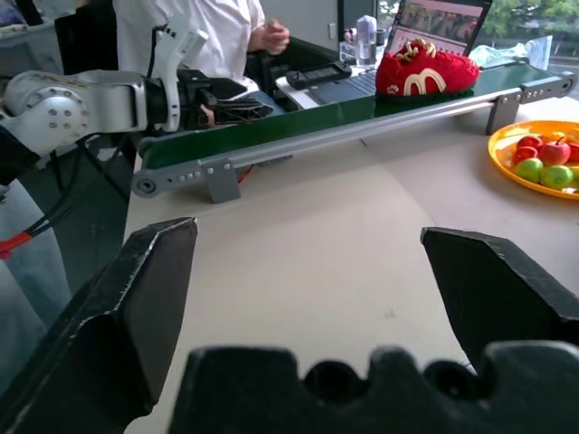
How far is point (385, 121) from me, looking through this camera?
=> The distance between the lens and point (385, 121) is 0.520 meters.
What's the depth to point (330, 179)?
=> The camera's distance to point (330, 179) comes out to 0.519 meters.
Distance of point (99, 120) from the lens?
=> The z-distance from the camera to point (99, 120) is 0.396 meters.
So how much further back is point (435, 195) than point (113, 265), then?
=> Taking point (113, 265) as the reference, point (435, 195) is farther away by 0.396 meters.
How far is point (520, 85) from where the picture was taken?
=> The distance between the lens and point (520, 85) is 0.533 meters.
Next, the distance between point (330, 179) and point (435, 195).
=> distance from point (330, 179) to point (435, 195) is roughly 0.143 meters
Tell me the distance from the viewpoint to point (326, 188).
=> The camera sees point (326, 188) at a depth of 0.503 meters.
What's the straight distance from point (520, 85) over to point (326, 188)?
=> The 3D distance between point (520, 85) and point (326, 188) comes to 0.337 meters.
